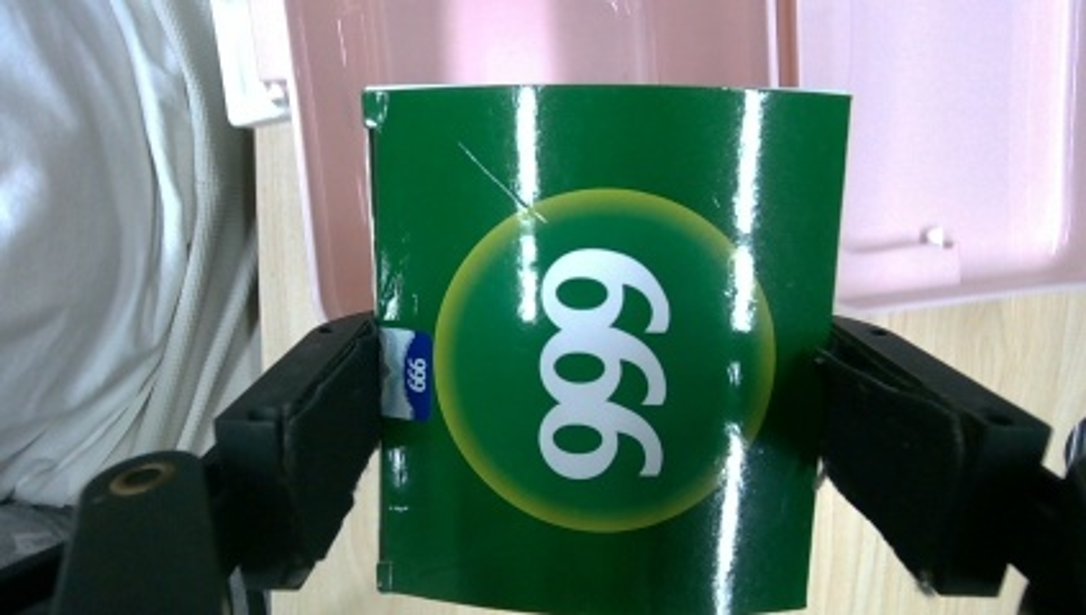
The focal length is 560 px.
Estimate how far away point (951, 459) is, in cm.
6.4
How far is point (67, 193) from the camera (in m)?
0.29
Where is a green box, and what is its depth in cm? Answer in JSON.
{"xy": [608, 216], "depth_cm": 7.9}
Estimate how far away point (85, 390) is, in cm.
32.8
